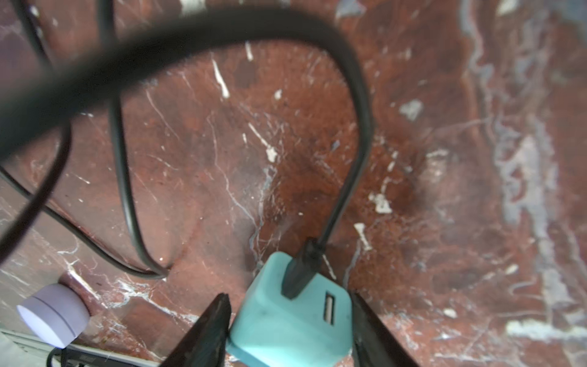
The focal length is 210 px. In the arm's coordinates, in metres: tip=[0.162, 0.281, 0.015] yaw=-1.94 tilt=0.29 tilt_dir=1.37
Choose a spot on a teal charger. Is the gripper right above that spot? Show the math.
Teal charger: at (286, 327)
Going straight down, the gripper lands at: (287, 302)
Offset right in the image ≈ 0.005 m
Offset up in the image ≈ 0.013 m (measured in the arm's xy plane; from this camera angle, the point appears below the landing spot)
Image right, in the arm's axes = (cos(yaw), sin(yaw)) = (cos(-1.94), sin(-1.94)) = (-0.361, -0.933)
Image up, in the arm's axes = (-sin(yaw), cos(yaw)) = (0.933, -0.361)
Move = offset right * image right + offset up * image up = 0.005 * (-0.361, -0.933) + 0.013 * (0.933, -0.361) = (0.010, -0.009) m
Goal = tip + move = (0.162, 0.281) + (0.010, -0.009) = (0.172, 0.272) m
Distance to move = sqrt(0.010^2 + (-0.009)^2) = 0.013 m
Lined up (within 0.02 m)? 0.013 < 0.02, so yes
